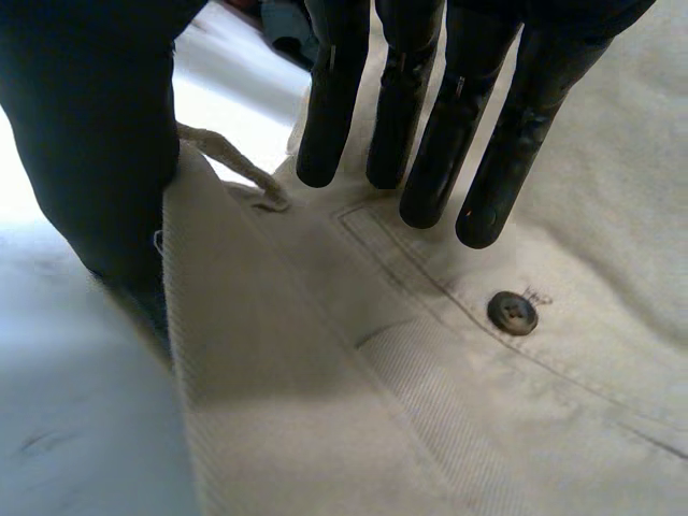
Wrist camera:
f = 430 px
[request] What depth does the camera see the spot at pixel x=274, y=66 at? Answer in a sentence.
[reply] In this image, the depth of the spot at pixel x=274, y=66 is roughly 35.8 centimetres.
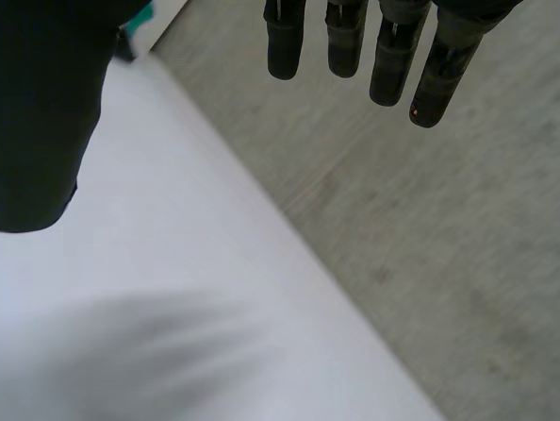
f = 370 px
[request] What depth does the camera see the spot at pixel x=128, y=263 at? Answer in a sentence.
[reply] In this image, the depth of the spot at pixel x=128, y=263 is roughly 27.9 centimetres.
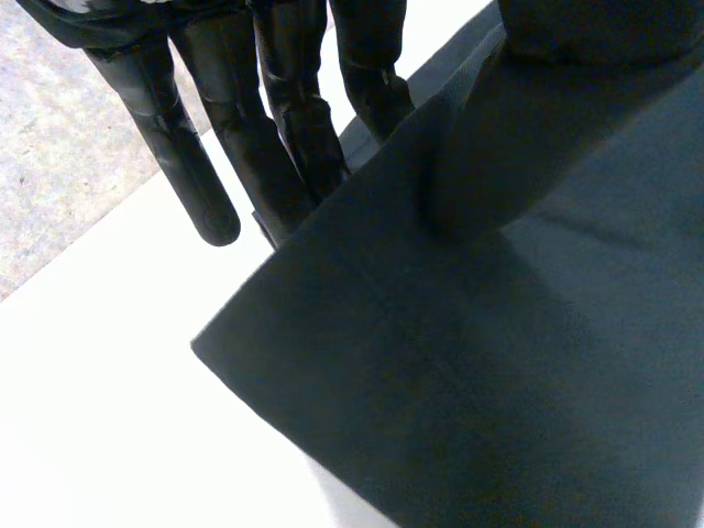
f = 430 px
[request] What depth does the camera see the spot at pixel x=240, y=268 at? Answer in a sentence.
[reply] In this image, the depth of the spot at pixel x=240, y=268 is roughly 35.8 centimetres.
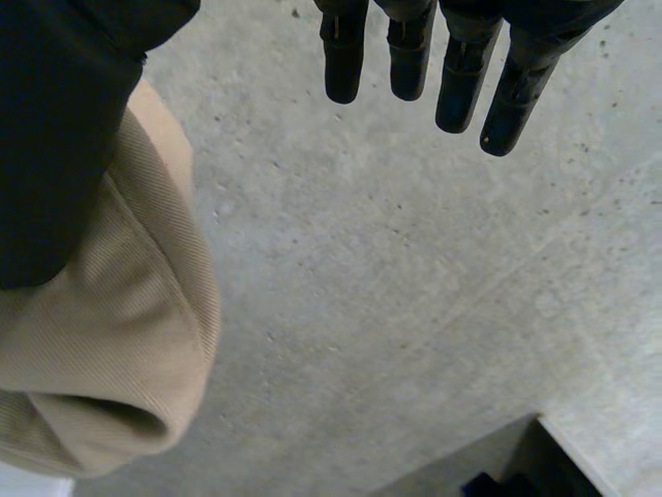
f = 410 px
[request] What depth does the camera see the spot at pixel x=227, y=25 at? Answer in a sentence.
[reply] In this image, the depth of the spot at pixel x=227, y=25 is roughly 43.1 centimetres.
